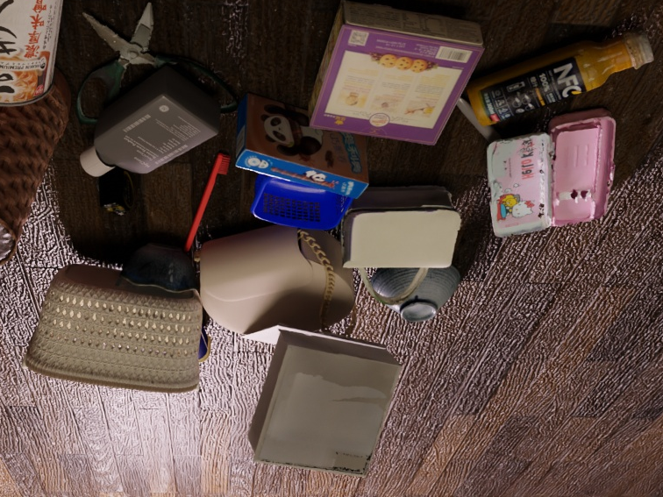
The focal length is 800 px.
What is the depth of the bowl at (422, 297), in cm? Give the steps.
Edges: (370, 281), (460, 278)
True size ≈ 13.5 cm
Size in pixels = √((460 − 370)² + (281 − 278)²) = 90 px
Distance from the camera = focal length × true size ÷ size in pixels = 800 × 13.5 ÷ 90 = 120.0 cm
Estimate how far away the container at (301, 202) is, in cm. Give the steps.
Edges: (254, 195), (344, 216)
True size ≈ 11.4 cm
Size in pixels = √((344 − 254)² + (216 − 195)²) = 92 px
Distance from the camera = focal length × true size ÷ size in pixels = 800 × 11.4 ÷ 92 = 99.1 cm
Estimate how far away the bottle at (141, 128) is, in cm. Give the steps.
Edges: (82, 166), (210, 94)
True size ≈ 16.5 cm
Size in pixels = √((210 − 82)² + (166 − 94)²) = 147 px
Distance from the camera = focal length × true size ÷ size in pixels = 800 × 16.5 ÷ 147 = 89.8 cm
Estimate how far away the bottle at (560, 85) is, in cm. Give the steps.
Edges: (471, 106), (650, 43)
True size ≈ 20.2 cm
Size in pixels = √((650 − 471)² + (106 − 43)²) = 190 px
Distance from the camera = focal length × true size ÷ size in pixels = 800 × 20.2 ÷ 190 = 85.1 cm
